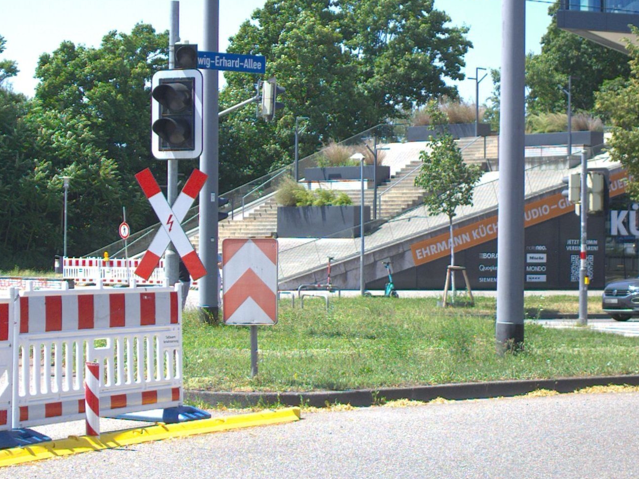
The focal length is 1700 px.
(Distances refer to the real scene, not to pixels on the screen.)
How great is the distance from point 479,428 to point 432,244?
161ft

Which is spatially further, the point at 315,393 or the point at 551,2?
the point at 551,2

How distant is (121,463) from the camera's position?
11283 millimetres

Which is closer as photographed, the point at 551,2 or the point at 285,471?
the point at 285,471

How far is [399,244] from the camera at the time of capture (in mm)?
63854

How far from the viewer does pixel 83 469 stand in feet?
35.8

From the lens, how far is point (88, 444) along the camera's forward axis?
1141 centimetres

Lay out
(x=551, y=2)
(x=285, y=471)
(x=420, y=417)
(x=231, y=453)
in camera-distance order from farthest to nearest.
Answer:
(x=551, y=2)
(x=420, y=417)
(x=231, y=453)
(x=285, y=471)

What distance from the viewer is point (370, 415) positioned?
14.3 meters

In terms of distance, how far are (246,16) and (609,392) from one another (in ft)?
42.3

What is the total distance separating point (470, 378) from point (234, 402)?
8.78 ft

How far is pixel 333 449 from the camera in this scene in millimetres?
12183

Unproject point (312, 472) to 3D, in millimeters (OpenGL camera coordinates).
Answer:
(-43, -1514, -11095)

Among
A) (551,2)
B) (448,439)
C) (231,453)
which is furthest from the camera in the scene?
(551,2)

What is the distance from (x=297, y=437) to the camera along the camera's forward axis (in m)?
12.8

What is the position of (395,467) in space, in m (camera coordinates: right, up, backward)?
(0.51, -1.52, -11.41)

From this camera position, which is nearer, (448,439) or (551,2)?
(448,439)

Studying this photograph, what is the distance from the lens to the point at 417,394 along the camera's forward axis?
50.0 feet

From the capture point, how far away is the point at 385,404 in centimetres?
1484

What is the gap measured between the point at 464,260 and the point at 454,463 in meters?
50.7

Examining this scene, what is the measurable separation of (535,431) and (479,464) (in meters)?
1.97

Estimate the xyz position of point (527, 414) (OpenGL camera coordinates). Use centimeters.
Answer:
(181, -151, -1488)

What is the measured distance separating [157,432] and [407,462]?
5.90ft
